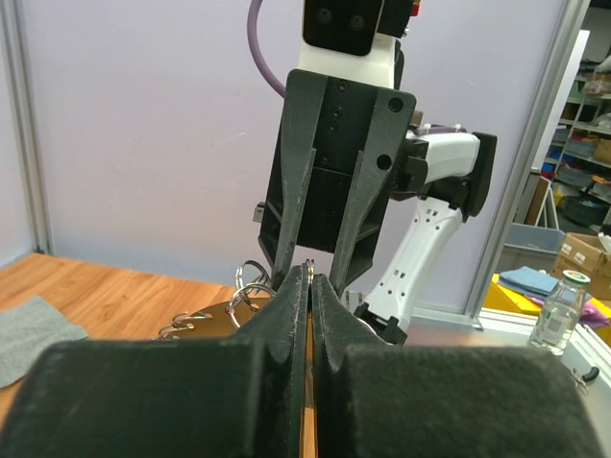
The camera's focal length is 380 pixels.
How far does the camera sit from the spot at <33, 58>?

76.6 cm

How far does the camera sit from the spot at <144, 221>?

87.0 cm

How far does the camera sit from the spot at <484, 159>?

51.0 cm

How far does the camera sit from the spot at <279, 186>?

22.0 cm

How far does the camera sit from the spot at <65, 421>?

3.0 cm

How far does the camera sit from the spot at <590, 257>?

140.8 cm

